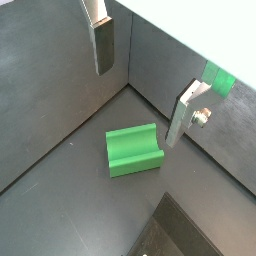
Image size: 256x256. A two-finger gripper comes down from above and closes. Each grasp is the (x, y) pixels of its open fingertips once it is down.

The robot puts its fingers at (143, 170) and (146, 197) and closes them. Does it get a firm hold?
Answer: No

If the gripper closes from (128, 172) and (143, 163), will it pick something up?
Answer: No

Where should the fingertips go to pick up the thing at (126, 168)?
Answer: [[132, 152], [136, 185]]

